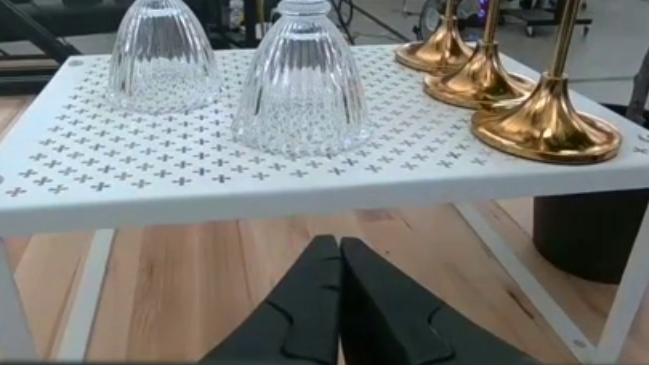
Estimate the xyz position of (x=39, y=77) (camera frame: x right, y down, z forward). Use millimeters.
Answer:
(-391, -144, 681)

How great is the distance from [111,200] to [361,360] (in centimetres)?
14.5

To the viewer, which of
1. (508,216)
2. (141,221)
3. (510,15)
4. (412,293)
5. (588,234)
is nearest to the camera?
(412,293)

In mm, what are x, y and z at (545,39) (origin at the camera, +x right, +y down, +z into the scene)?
(1766, -1153, 4253)

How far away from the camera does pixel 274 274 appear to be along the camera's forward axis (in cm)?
37.5

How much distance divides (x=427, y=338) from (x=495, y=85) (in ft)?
0.862

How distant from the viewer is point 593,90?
3.272 metres

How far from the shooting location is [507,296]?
367 mm

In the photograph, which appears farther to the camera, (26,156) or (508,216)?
(508,216)

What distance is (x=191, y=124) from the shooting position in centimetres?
26.1

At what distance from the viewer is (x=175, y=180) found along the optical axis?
0.211 meters

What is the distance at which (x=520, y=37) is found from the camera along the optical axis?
4285mm

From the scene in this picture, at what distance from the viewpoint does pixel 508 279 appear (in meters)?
0.384

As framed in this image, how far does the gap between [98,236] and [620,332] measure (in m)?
0.359

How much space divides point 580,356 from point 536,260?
0.091 meters

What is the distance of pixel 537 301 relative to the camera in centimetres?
36.4

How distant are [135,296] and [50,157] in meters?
0.152

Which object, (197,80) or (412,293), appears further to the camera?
(197,80)

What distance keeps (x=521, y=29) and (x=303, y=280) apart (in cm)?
500.1

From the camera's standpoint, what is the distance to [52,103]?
27.9 cm

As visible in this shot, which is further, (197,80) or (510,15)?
(510,15)

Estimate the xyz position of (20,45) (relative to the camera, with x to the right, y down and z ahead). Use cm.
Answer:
(-51.5, -23.2, 83.5)

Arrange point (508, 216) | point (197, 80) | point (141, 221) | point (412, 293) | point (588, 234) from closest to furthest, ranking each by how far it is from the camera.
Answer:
1. point (412, 293)
2. point (141, 221)
3. point (197, 80)
4. point (588, 234)
5. point (508, 216)
